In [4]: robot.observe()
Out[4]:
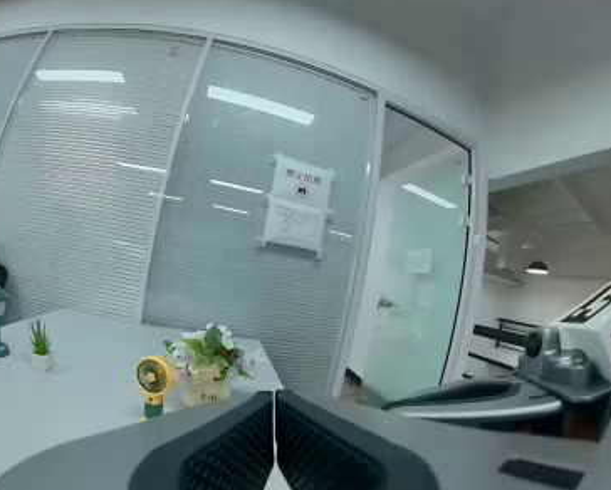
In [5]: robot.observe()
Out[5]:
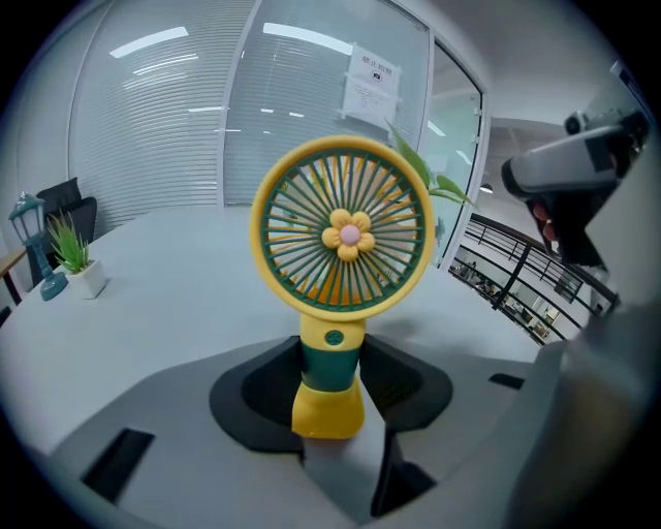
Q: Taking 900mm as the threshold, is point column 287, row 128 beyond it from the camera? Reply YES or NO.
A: NO
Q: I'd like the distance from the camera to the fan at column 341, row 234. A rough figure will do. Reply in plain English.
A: The camera is separated from the fan at column 341, row 234 by 72mm.
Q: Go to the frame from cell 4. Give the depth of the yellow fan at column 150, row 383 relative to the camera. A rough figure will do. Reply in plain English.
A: The camera is separated from the yellow fan at column 150, row 383 by 380mm.
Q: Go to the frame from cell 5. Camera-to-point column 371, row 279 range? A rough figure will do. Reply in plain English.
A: Point column 371, row 279 is at a depth of 75mm.
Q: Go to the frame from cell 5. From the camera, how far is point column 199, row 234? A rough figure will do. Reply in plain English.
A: Relative to the camera, point column 199, row 234 sits at a depth of 318mm.
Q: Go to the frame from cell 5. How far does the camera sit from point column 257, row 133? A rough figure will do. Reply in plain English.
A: Point column 257, row 133 appears at a camera distance of 526mm.
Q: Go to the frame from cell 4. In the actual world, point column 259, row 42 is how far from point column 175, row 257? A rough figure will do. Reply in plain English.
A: Measured point to point, point column 259, row 42 and point column 175, row 257 are 1350mm apart.
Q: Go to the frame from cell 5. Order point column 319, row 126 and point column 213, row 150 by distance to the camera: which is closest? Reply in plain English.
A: Weighing point column 319, row 126 against point column 213, row 150 for camera distance, the nearer is point column 213, row 150.
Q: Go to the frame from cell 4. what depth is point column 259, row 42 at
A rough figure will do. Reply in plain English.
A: From where the picture was taken, point column 259, row 42 is about 1313mm away.
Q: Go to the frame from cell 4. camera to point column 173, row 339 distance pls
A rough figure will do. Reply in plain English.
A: The image puts point column 173, row 339 at a depth of 905mm.
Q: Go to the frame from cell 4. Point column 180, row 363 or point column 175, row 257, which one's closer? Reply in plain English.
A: Comparing point column 175, row 257 with point column 180, row 363, the nearer to the camera is point column 180, row 363.
